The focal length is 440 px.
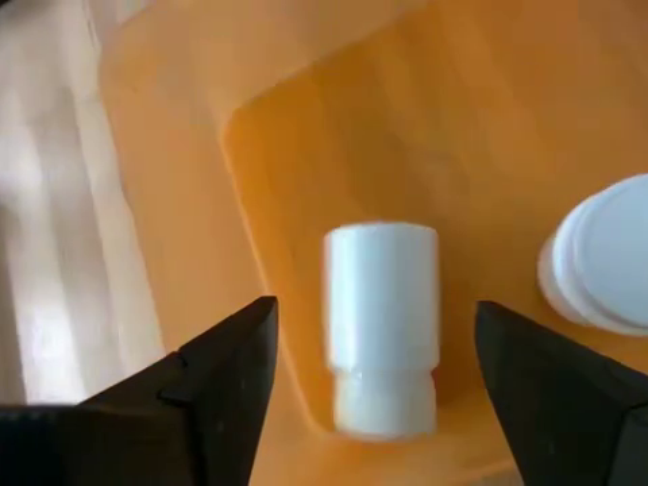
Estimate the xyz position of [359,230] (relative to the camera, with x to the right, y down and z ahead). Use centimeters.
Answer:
(1.3, -0.4, 15.2)

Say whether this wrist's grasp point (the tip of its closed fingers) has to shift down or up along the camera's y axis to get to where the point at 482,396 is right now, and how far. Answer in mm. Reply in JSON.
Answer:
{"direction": "down", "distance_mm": 39}

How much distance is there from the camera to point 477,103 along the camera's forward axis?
0.596ft

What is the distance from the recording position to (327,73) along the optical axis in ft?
0.690

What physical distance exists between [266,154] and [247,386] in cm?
15.0

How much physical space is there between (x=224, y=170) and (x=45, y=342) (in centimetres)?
14.6

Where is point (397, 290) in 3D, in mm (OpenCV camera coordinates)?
(25, 16, 146)

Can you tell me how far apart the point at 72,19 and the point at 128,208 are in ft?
0.460

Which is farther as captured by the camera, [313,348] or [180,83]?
[180,83]

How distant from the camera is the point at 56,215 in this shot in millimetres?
265

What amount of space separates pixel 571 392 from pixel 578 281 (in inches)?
1.50

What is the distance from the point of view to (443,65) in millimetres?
190

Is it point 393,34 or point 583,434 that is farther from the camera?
point 393,34

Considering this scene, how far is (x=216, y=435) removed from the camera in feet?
0.232

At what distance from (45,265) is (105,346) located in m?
0.068

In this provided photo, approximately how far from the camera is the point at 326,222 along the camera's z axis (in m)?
0.199

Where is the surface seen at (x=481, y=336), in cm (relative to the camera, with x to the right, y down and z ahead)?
(3.8, 2.2, 10.3)

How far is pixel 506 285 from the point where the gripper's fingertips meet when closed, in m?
0.081

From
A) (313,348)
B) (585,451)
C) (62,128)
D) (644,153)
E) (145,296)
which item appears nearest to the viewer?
(585,451)

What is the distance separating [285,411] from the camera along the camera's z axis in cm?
19.4

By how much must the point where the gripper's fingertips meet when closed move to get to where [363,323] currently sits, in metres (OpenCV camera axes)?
(-0.002, 0.007, 0.037)

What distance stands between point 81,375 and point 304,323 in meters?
0.135

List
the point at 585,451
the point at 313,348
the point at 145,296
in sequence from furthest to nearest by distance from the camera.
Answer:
the point at 145,296 > the point at 313,348 > the point at 585,451

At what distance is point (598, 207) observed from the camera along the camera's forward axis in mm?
96

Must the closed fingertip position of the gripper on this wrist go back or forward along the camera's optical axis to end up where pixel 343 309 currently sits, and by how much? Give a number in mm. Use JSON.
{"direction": "forward", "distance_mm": 42}

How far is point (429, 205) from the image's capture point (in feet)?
0.601

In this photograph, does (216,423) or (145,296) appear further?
(145,296)
